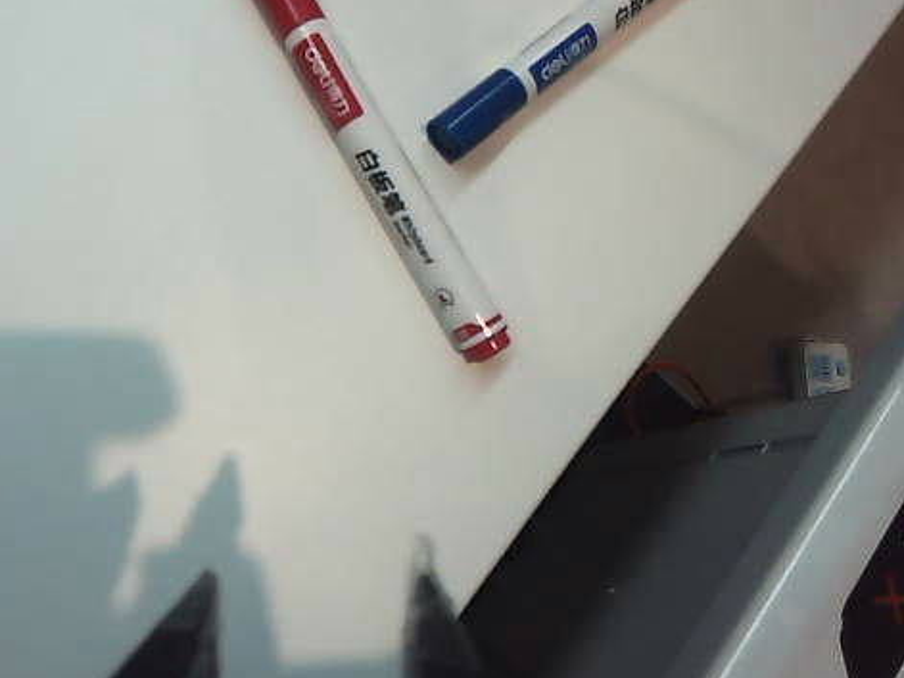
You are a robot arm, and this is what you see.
(1) from the fingertips, is the blue marker at (467, 121) under 0.12 metres away
Solution: No.
(2) How much do the fingers need to go left or right to get in line with the red marker at (475, 327) in m?
Solution: 0.030 right
(3) How much reach is still needed along the approach axis to get level with the red marker at (475, 327) in m?
Solution: 0.148
